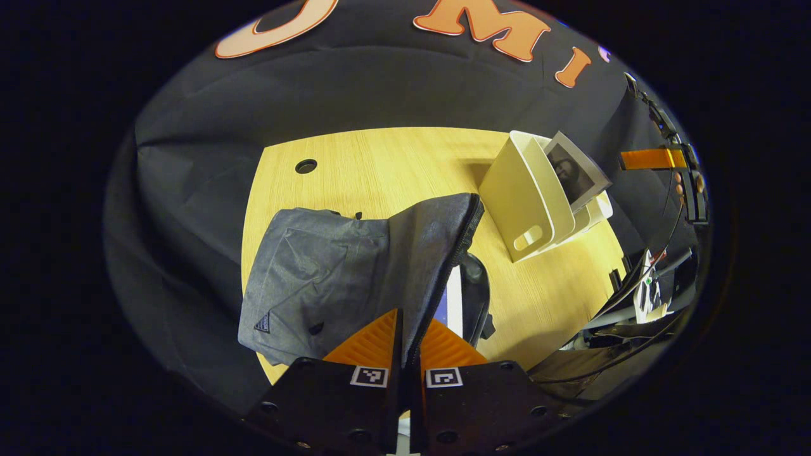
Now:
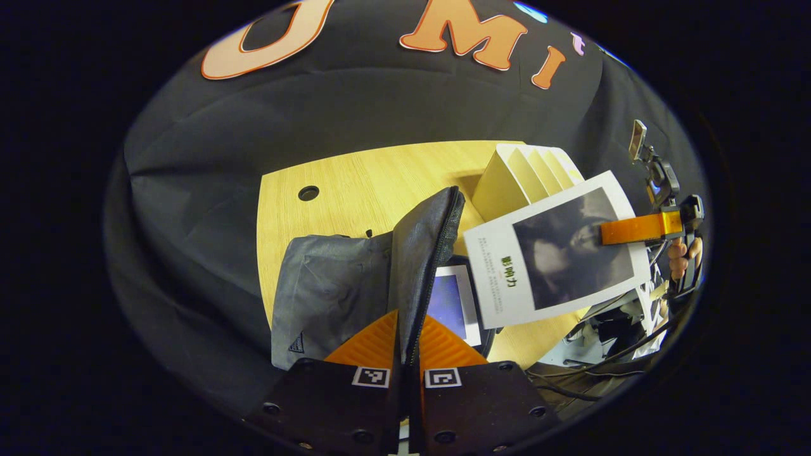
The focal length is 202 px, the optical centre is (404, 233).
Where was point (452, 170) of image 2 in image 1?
[461, 156]
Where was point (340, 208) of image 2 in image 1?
[335, 183]
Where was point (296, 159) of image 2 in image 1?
[299, 132]
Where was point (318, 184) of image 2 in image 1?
[317, 158]
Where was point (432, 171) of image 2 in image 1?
[439, 155]
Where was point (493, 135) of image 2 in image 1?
[510, 127]
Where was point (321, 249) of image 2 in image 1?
[306, 223]
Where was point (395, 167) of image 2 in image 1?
[401, 147]
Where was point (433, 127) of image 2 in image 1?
[446, 111]
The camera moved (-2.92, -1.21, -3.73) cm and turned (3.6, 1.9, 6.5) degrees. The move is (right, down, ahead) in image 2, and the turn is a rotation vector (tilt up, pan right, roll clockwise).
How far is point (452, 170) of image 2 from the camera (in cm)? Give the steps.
Match in image 1: (461, 156)
Lens distortion: too large to triangulate
Depth by eye ≈ 60.0 cm
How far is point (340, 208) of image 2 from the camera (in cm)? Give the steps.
Match in image 1: (335, 183)
Lens distortion: too large to triangulate
Depth by eye ≈ 46.5 cm
